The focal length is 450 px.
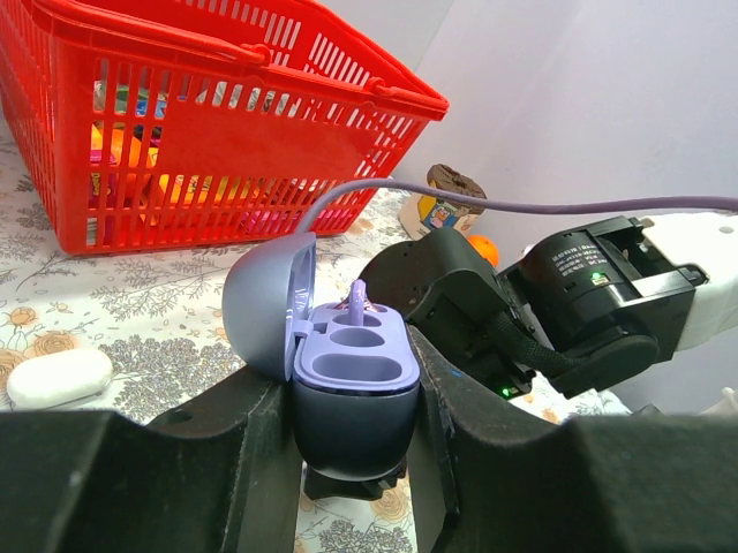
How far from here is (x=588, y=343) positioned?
0.228 m

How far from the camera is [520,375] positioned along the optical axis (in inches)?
10.23

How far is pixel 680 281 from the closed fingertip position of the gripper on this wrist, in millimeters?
176

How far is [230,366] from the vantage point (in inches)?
16.82

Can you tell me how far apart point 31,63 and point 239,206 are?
21.6cm

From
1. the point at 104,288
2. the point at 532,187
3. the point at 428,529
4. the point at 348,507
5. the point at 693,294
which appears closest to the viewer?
the point at 428,529

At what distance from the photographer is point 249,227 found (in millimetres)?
552

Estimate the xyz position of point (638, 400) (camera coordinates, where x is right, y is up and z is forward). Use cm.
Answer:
(46.4, -19.9, 74.5)

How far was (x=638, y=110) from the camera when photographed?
0.684 meters

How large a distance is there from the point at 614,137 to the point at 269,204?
559 millimetres

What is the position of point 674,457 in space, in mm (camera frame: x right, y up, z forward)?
(22, -13, 32)

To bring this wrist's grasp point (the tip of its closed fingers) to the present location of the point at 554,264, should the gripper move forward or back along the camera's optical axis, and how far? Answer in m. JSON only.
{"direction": "forward", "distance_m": 0.102}

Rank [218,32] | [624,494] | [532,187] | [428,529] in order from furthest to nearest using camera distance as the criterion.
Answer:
[532,187]
[218,32]
[428,529]
[624,494]

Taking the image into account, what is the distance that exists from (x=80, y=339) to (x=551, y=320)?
0.368 m

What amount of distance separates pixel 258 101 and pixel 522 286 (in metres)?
0.283

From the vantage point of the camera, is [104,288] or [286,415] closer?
[286,415]

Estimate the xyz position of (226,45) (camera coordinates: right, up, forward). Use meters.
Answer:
(-0.101, 0.179, 0.341)

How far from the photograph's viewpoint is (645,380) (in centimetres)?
73.4

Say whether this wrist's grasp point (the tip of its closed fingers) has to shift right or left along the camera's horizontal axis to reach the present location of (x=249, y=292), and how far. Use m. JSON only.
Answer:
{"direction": "left", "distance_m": 0.020}

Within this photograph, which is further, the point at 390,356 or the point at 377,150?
the point at 377,150

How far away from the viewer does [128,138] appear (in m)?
0.365

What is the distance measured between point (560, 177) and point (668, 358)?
59.7cm

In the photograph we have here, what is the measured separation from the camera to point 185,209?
1.509 feet

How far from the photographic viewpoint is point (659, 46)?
65.5 centimetres

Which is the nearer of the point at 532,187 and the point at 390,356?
the point at 390,356

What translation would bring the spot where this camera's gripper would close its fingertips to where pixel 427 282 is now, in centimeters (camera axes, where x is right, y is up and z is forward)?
(3.4, 1.7, 6.8)

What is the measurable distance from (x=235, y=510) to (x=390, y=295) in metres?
0.172
